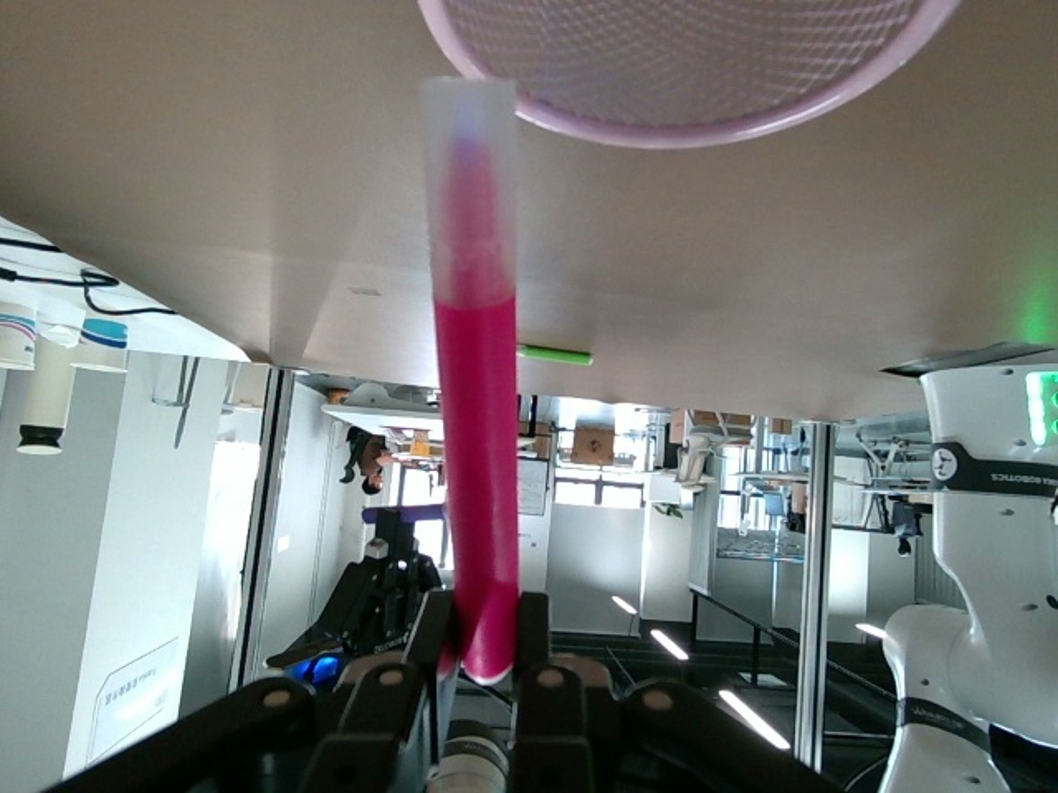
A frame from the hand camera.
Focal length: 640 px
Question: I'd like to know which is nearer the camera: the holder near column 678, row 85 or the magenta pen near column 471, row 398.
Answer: magenta pen

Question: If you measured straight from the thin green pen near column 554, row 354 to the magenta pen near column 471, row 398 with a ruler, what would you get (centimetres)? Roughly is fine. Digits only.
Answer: 73

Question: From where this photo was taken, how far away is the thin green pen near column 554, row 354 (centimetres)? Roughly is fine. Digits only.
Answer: 85

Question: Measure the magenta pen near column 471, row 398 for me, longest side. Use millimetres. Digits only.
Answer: 124

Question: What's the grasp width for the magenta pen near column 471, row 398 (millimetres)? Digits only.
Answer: 15

